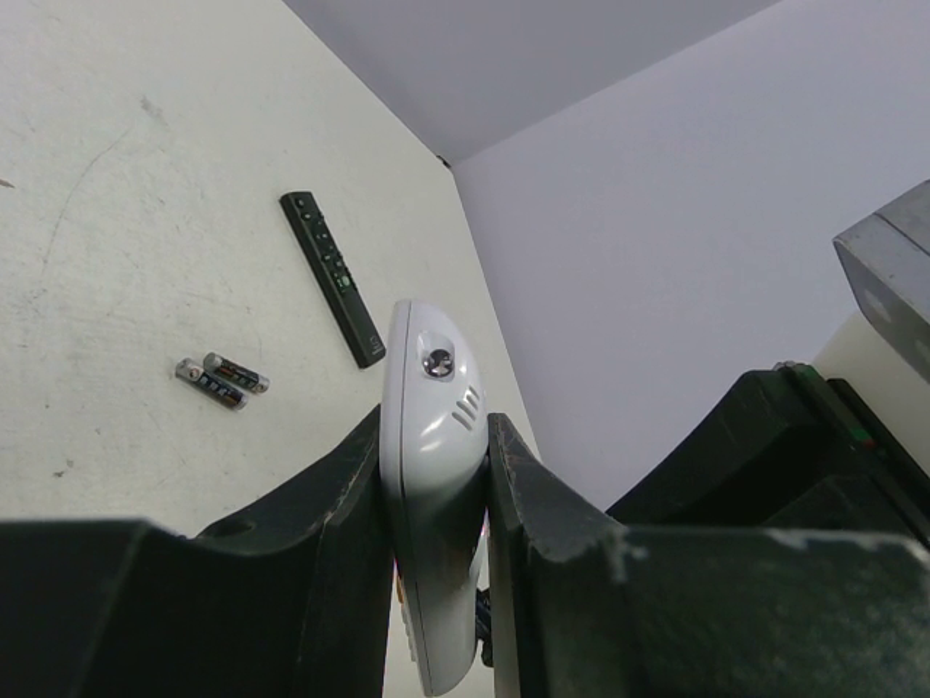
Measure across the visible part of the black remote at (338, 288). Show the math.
Actual span ≈ 14.8 cm
Endpoints: (293, 192), (373, 362)
Span in pixels = √((373 - 293)² + (362 - 192)²) = 188 px
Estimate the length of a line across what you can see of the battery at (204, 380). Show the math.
Actual span ≈ 4.3 cm
Endpoints: (177, 363), (244, 405)
Span in pixels = √((244 - 177)² + (405 - 363)²) = 79 px
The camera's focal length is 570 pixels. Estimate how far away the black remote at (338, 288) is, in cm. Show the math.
Depth = focal length × actual span / span in pixels = 570 × 14.8 / 188 = 44.9 cm
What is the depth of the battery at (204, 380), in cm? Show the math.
Depth = focal length × actual span / span in pixels = 570 × 4.3 / 79 = 31.0 cm
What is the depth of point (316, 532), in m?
0.070
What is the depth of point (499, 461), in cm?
10.5
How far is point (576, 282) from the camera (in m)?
0.896
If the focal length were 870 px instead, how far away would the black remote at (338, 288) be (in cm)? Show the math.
Depth = focal length × actual span / span in pixels = 870 × 14.8 / 188 = 68.5 cm
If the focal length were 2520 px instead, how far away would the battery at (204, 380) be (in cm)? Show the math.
Depth = focal length × actual span / span in pixels = 2520 × 4.3 / 79 = 137.2 cm
